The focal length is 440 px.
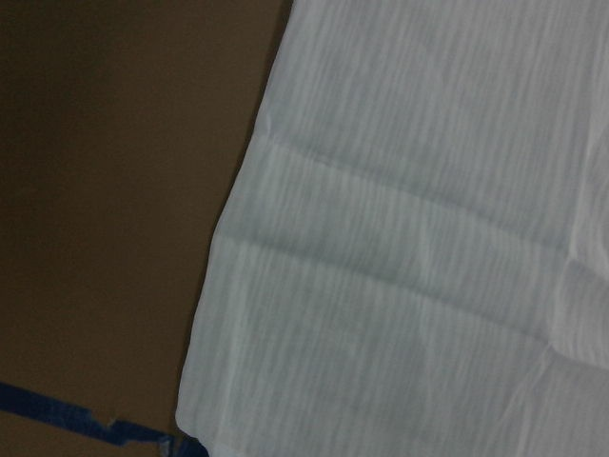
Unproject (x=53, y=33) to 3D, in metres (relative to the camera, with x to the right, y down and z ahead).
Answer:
(-0.102, -0.080, 0.179)

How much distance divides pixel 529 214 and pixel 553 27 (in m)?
0.09

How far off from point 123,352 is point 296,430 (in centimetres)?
7.9

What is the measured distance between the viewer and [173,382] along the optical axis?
18.2 cm

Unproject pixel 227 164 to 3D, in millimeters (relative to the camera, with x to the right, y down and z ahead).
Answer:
(-33, -29, 189)

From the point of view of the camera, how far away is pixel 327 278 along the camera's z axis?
19.4 centimetres

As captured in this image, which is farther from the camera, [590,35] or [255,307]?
[590,35]

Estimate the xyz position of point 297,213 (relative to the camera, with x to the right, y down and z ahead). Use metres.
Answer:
(-0.003, -0.008, 0.193)

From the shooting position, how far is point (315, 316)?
7.54 inches

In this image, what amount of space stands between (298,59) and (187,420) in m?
0.16

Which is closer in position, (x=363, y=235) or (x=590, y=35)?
(x=363, y=235)

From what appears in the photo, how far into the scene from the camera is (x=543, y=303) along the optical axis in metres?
0.21

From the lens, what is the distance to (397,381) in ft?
0.64

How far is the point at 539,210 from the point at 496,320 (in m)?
0.06

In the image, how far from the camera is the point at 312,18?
0.20 m

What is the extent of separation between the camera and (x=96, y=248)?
7.05 inches

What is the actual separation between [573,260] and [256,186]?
0.15m

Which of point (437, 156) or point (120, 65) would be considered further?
point (437, 156)

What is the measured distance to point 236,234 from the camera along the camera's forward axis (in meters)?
0.19

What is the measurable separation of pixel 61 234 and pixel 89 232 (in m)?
0.01

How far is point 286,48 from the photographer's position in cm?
19.5
